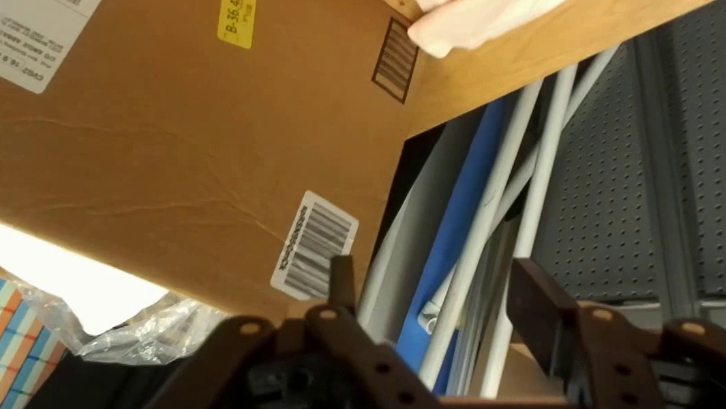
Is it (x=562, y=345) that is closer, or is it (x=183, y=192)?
(x=562, y=345)

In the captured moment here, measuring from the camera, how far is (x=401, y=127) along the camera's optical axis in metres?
0.44

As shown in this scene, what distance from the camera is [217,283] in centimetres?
31.5

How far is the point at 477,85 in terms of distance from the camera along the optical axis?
1.740ft

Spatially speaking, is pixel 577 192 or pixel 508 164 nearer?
pixel 508 164

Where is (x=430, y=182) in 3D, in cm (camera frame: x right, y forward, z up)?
(18.2, 137.0, 5.9)

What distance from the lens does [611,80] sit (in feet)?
3.88

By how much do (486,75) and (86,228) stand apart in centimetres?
39.4

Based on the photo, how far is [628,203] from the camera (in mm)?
976

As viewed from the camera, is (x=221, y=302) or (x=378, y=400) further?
(x=221, y=302)

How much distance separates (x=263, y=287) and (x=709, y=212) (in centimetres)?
87.1

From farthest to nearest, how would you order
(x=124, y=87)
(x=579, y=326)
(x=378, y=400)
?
(x=124, y=87)
(x=579, y=326)
(x=378, y=400)

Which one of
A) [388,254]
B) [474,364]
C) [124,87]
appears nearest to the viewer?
[124,87]

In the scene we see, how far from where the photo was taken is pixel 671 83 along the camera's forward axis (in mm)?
1086

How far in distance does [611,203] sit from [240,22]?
0.87 metres

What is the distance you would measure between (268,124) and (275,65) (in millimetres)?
50

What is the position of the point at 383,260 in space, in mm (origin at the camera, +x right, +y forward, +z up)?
(41, 1020, -114)

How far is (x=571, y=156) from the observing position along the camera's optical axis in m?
1.15

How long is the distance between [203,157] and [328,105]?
0.12 m

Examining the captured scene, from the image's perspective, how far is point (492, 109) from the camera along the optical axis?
1.33 meters

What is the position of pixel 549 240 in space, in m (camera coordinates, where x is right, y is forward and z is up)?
(0.392, 1.070, -0.077)

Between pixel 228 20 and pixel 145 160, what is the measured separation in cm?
12.7

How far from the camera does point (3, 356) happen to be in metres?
1.39
